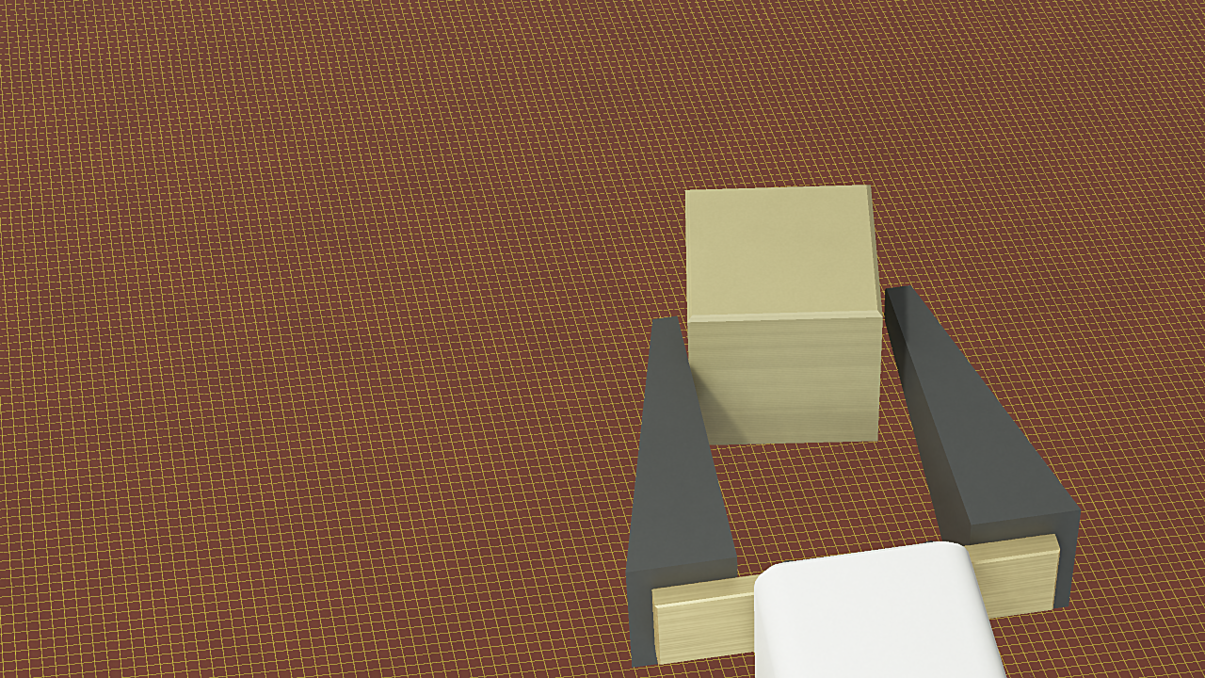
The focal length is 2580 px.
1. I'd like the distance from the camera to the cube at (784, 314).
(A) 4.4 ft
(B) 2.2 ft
(B)
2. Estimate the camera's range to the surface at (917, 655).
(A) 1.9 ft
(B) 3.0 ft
(A)
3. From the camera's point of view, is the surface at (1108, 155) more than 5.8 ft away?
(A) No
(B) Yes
(B)
